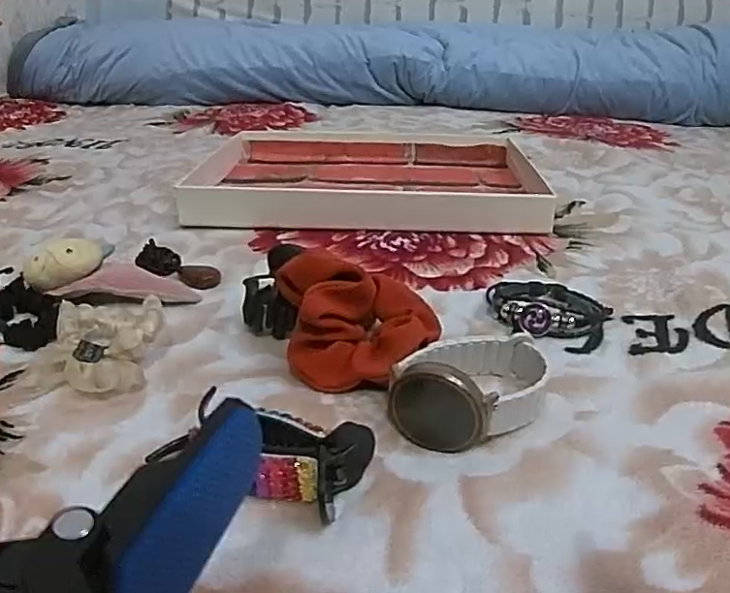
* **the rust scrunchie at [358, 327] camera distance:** 30 centimeters
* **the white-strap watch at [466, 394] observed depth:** 24 centimeters
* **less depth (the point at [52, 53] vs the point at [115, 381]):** the point at [115, 381]
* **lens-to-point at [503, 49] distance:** 103 centimeters
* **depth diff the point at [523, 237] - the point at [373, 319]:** 19 centimeters
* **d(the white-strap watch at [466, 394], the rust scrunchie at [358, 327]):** 8 centimeters
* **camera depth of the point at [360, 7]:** 140 centimeters
